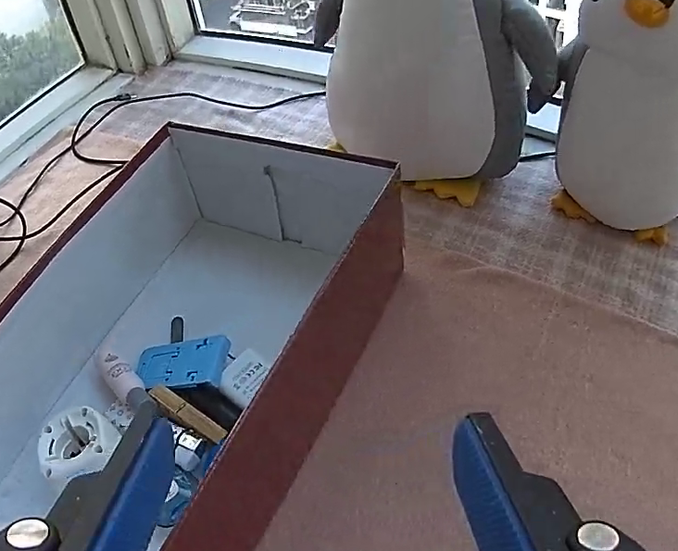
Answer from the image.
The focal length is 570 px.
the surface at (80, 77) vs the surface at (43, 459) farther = the surface at (80, 77)
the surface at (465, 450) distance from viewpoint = 10.6 cm
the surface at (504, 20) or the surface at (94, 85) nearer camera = the surface at (504, 20)
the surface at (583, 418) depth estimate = 33.5 cm
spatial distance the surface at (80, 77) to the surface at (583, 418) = 70.4 cm
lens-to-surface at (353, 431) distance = 34.9 cm
